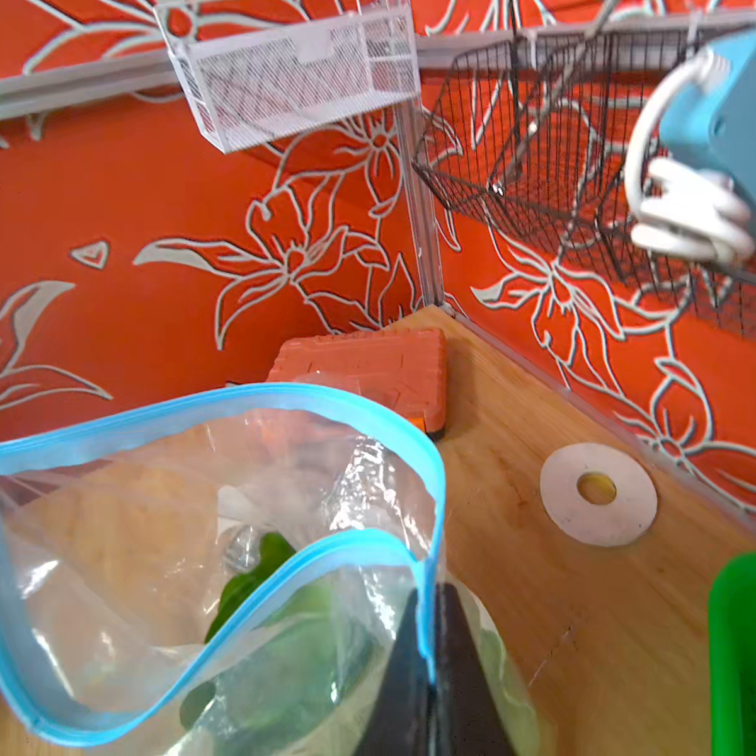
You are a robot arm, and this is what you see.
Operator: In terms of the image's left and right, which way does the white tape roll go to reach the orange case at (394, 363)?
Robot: Left
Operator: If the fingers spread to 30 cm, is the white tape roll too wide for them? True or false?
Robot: False
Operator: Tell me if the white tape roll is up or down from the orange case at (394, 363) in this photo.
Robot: Down
